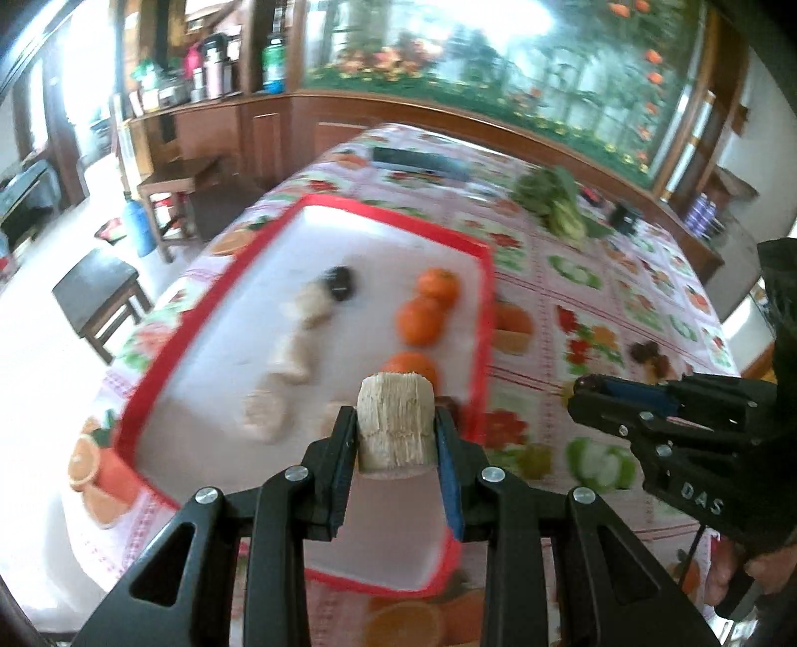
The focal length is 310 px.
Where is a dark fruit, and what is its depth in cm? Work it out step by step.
Pixel: (338, 279)
Edges: (333, 267), (349, 298)
Span in the image = √((349 - 333)² + (298 - 267)²) = 35 px
Actual span ≈ 2.7 cm
Distance = focal length × actual span / span in the image = 310 × 2.7 / 35 = 23.9 cm
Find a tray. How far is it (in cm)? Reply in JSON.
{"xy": [178, 434], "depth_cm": 15.0}
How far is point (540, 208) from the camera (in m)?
0.384
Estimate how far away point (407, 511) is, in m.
0.152
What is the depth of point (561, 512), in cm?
6.1
